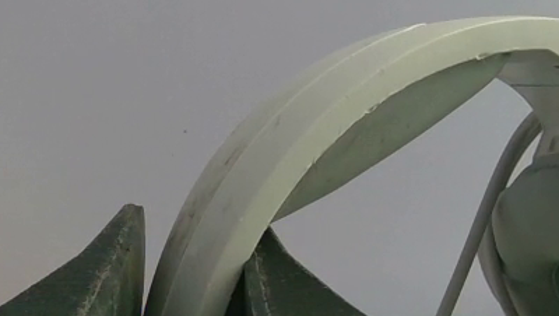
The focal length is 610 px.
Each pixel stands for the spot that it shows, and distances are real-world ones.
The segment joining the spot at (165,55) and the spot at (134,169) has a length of 14 centimetres.
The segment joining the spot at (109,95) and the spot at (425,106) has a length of 49 centimetres.
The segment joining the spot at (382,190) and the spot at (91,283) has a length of 66 centimetres.
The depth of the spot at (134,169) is 64 centimetres.
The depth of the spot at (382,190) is 73 centimetres.
